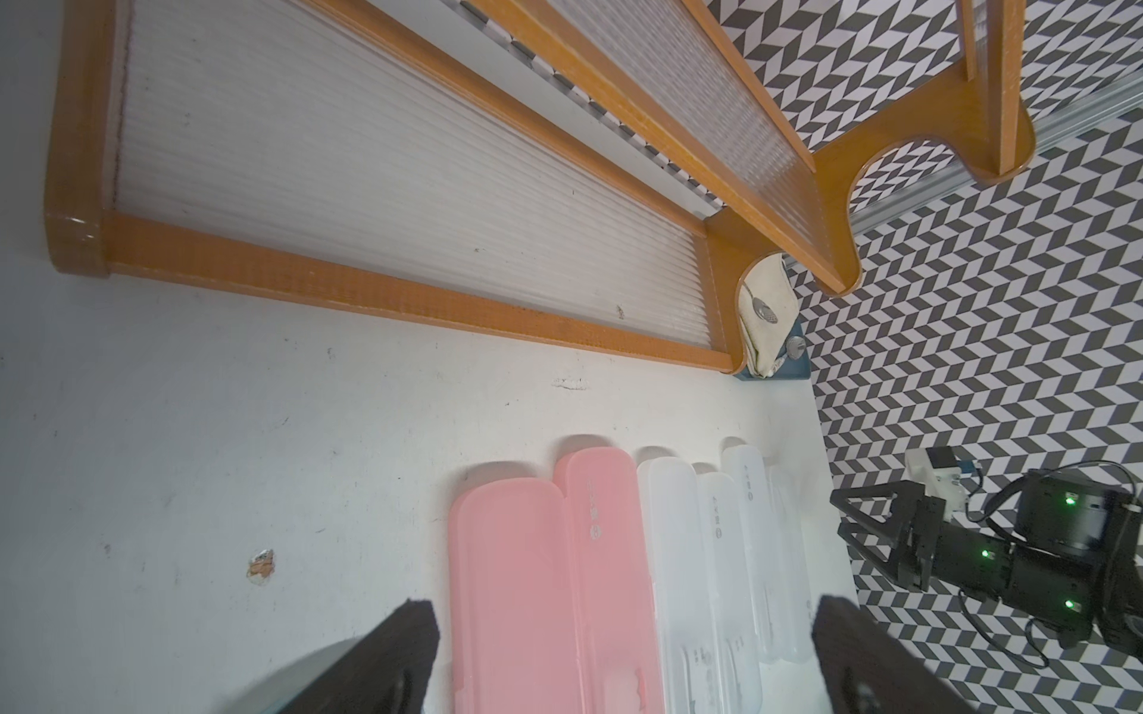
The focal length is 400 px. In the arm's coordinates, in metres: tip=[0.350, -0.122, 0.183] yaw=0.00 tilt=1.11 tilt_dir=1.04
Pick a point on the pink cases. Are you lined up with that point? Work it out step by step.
Pink cases: pixel (543, 588)
Spot straight below the gripper: (374, 586)
Gap right in the image ≈ 0.098 m
Gap up in the image ≈ -0.003 m
Image right, in the arm's axes = (cos(yaw), sin(yaw)) = (cos(0.00), sin(0.00)) = (1.000, 0.000)
Image up, in the arm's axes = (-sin(yaw), cos(yaw)) = (0.000, 1.000)
Move = gap right · image right + gap up · image up = 0.098 · (1.000, 0.000) + (-0.003) · (0.000, 1.000) = (0.098, -0.003) m
Goal = tip + move = (0.350, -0.122) + (0.098, -0.003) = (0.448, -0.125) m
Length of the move = √(0.098² + (-0.003)²) = 0.098 m
Lined up (within 0.02 m)? 0.098 ≥ 0.02, so no
